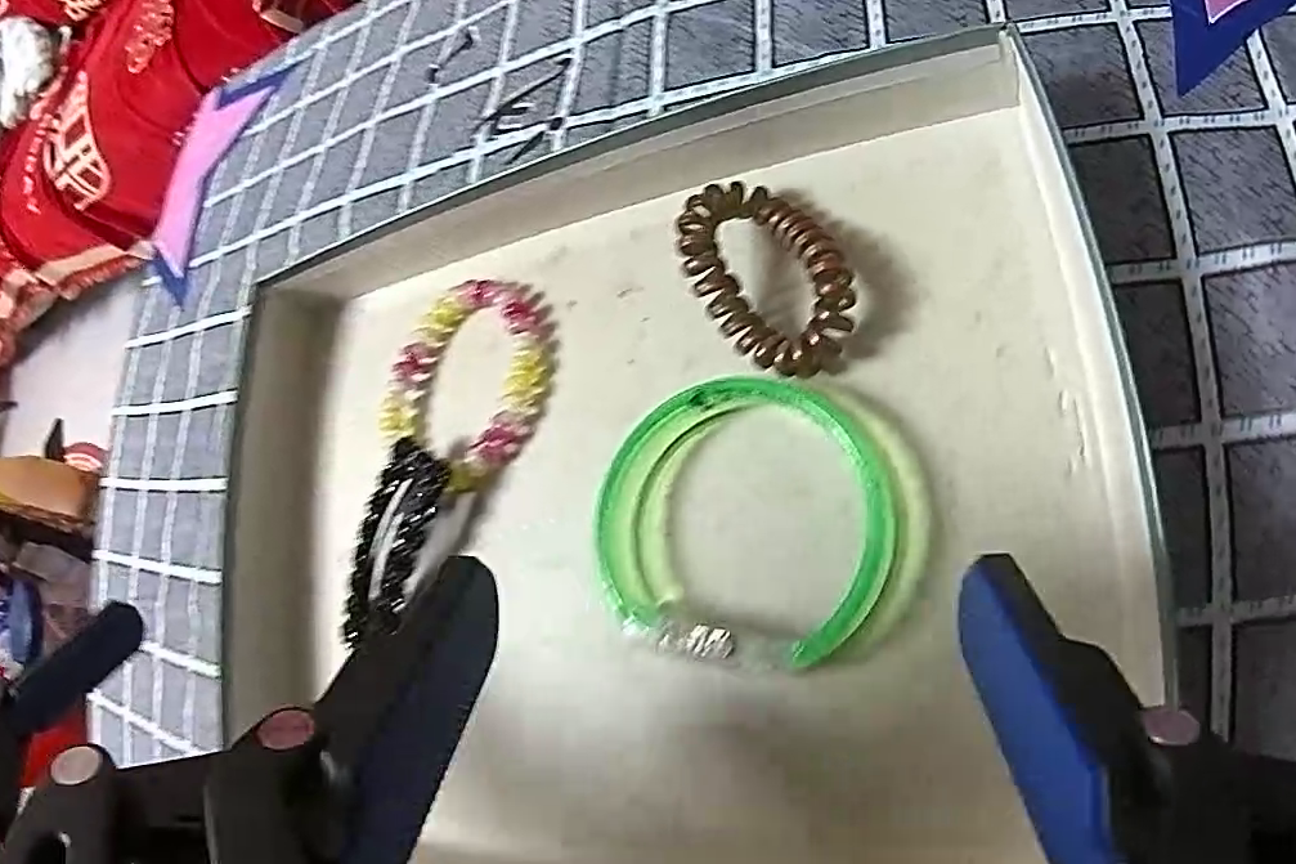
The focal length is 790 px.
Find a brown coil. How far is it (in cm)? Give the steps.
Location: (814, 350)
Edges: (712, 317), (829, 234)
Size in the image = sqrt((829 - 712)^2 + (317 - 234)^2) = 143 px
Real size ≈ 3.8 cm
Depth = focal length * real size / size in the image = 790 * 3.8 / 143 = 21.0 cm
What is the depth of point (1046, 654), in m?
0.087
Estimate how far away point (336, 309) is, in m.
0.299
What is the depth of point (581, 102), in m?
0.277
